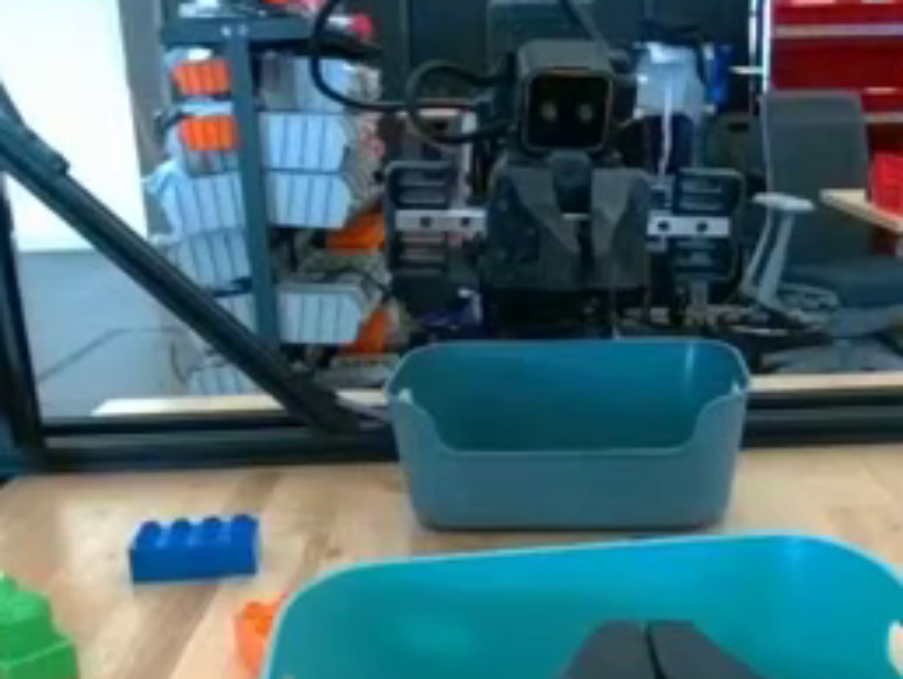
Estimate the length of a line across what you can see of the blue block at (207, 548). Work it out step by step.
Physical size ≈ 6.5 cm
Edge pixels: (129, 553), (258, 545)
Apparent size = √((258 − 129)² + (553 − 545)²) = 129 px
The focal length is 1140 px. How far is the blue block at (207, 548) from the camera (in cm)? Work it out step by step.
Distance from the camera = focal length × physical size / apparent size = 1140 × 6.5 / 129 = 57.4 cm
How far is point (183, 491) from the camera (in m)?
0.715
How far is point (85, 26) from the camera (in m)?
4.374
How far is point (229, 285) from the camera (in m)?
2.940
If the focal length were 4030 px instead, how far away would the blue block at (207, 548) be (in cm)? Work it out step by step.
Distance from the camera = focal length × physical size / apparent size = 4030 × 6.5 / 129 = 203.1 cm
